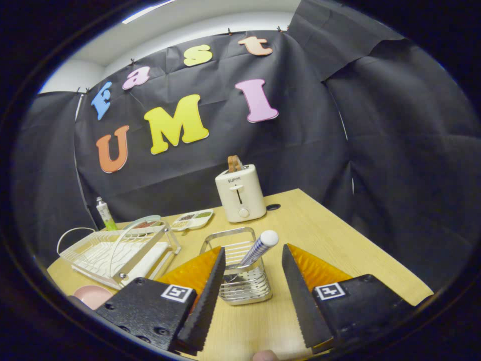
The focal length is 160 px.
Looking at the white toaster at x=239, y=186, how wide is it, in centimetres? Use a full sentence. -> The true width of the white toaster at x=239, y=186 is 11.6 cm.
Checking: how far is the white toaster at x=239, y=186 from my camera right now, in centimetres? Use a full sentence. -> The depth of the white toaster at x=239, y=186 is 42.9 cm.
